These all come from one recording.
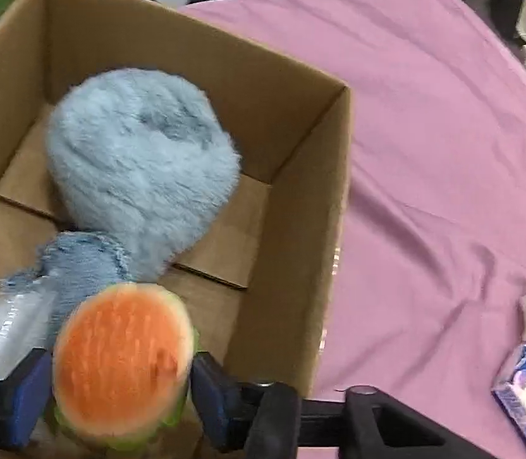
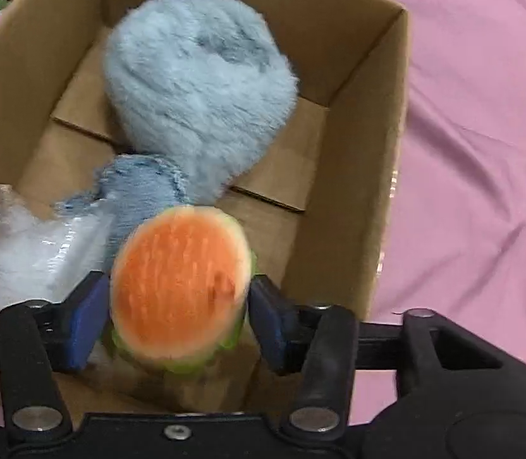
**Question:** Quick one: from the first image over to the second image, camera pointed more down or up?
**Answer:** down

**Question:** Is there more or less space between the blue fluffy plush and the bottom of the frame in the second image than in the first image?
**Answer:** more

